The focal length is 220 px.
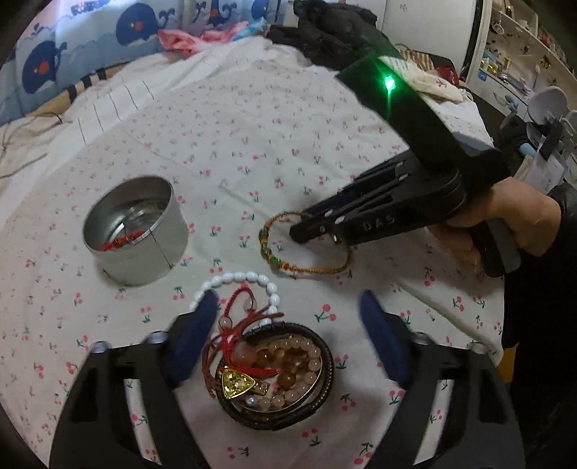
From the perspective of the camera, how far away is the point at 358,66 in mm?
90

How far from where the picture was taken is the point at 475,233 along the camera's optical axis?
12.2 cm

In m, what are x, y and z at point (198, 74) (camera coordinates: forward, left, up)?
(0.500, 0.266, 0.484)

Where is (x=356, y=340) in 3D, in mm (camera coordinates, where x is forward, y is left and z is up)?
(141, -50, -74)

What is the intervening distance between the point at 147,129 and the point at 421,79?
858 millimetres

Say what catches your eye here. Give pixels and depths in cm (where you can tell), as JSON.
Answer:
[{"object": "white bead bracelet", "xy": [245, 281]}, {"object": "round metal tin", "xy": [137, 227], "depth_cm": 19.3}, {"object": "braided gold-and-green cord bracelet", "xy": [288, 249]}, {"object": "cluttered shelf", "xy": [523, 54]}, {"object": "whale-print pillow", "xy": [90, 47]}]

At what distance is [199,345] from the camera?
0.281 ft

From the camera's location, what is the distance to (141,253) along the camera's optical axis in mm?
141

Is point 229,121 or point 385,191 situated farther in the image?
point 229,121

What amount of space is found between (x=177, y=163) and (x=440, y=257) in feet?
1.054

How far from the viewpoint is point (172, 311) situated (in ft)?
0.489

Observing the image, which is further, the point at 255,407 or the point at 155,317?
the point at 155,317

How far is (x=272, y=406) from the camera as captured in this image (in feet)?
0.346

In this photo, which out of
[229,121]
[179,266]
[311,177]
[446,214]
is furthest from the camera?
[229,121]

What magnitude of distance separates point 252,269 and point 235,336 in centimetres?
6.0

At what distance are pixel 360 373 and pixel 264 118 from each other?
0.358 metres

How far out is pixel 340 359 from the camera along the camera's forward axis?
0.134 meters

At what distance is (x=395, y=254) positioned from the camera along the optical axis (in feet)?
0.590
